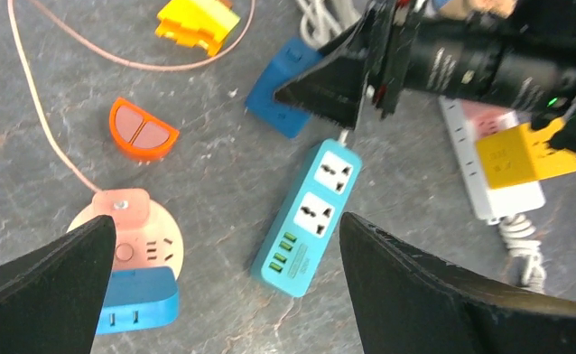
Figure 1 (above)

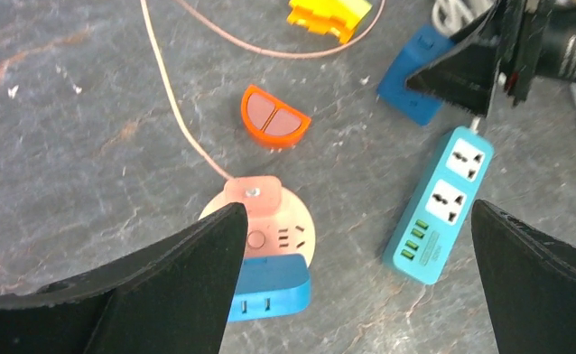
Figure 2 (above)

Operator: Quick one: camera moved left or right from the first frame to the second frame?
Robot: left
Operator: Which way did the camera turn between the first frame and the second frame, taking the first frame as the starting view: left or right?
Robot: left
